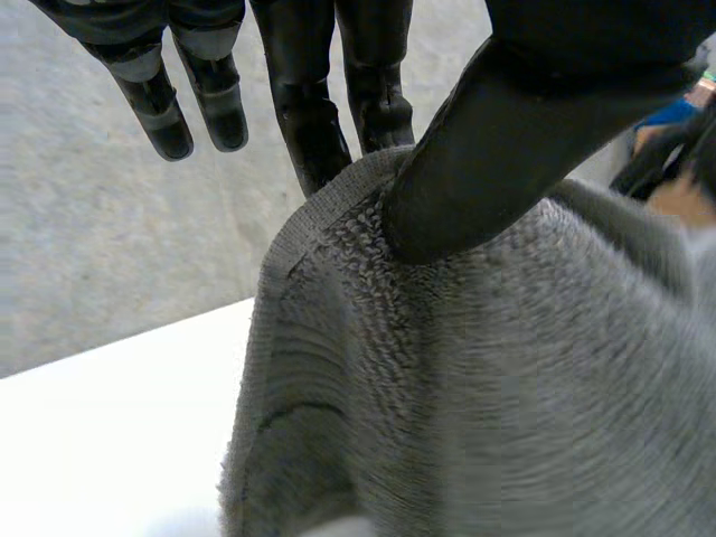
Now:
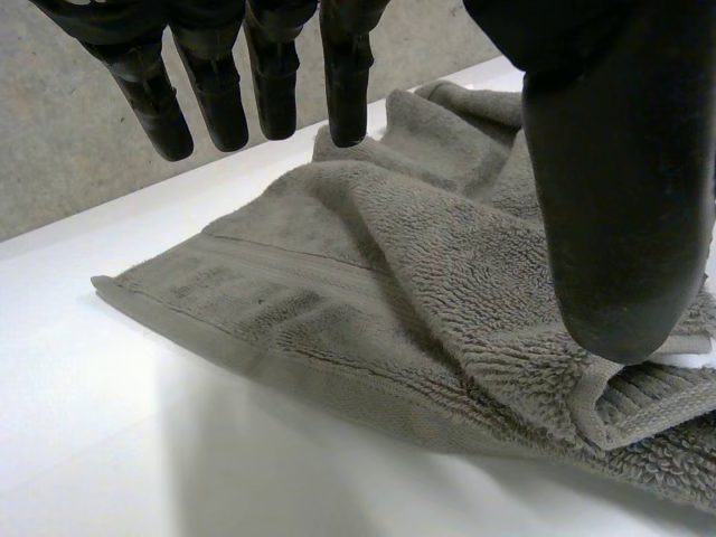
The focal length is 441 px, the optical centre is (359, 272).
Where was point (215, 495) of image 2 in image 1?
out of view
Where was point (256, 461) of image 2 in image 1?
out of view
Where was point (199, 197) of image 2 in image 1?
[157, 379]
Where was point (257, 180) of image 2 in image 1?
[226, 364]
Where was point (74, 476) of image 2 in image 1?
out of view
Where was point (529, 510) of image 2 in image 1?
out of view
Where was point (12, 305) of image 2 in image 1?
out of view
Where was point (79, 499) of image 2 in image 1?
out of view
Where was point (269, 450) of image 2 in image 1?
out of view
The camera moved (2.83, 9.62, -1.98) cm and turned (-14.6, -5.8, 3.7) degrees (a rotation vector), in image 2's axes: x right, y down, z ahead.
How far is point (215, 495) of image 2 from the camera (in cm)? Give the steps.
In image 1: out of view, so can't triangulate
Depth ≈ 17.1 cm
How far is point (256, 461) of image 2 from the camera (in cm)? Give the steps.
In image 1: out of view, so can't triangulate
Depth ≈ 18.0 cm
